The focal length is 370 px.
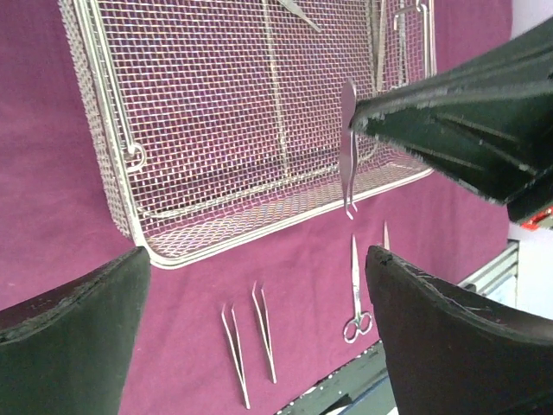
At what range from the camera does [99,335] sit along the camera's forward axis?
0.327 ft

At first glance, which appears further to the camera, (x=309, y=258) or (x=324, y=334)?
(x=324, y=334)

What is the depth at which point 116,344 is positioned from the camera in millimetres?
111

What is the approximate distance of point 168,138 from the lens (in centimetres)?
28.7

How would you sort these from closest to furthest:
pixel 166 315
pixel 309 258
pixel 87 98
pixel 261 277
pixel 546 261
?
pixel 87 98
pixel 166 315
pixel 261 277
pixel 309 258
pixel 546 261

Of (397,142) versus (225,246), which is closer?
(397,142)

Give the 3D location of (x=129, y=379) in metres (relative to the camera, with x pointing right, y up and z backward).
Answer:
(-0.117, -0.136, -0.287)

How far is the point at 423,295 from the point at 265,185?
264 mm

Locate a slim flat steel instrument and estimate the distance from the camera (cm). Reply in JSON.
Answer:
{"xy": [348, 147], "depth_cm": 19.6}

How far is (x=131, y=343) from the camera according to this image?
12.5 cm

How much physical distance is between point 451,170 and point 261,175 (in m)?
0.20

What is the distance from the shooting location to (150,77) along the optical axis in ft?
0.90

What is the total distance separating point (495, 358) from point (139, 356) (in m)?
0.28

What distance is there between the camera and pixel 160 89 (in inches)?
10.97

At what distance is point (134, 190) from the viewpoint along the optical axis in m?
0.28

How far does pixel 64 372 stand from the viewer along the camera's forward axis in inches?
3.21

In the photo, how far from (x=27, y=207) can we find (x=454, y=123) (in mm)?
250

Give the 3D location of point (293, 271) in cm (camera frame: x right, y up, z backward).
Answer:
(1.7, -6.6, -38.8)
